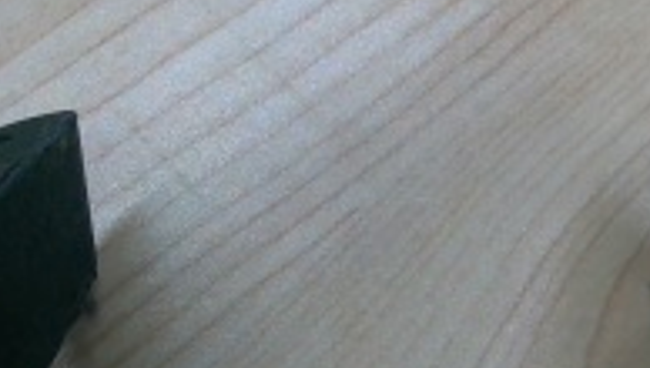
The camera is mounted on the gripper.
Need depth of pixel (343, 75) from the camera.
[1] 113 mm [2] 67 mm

[1] 113 mm

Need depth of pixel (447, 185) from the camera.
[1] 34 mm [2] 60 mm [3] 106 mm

[3] 106 mm

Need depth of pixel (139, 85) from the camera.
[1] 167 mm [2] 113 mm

[2] 113 mm

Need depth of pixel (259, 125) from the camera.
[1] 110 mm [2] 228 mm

[1] 110 mm

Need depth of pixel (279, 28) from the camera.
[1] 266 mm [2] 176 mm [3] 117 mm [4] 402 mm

[3] 117 mm

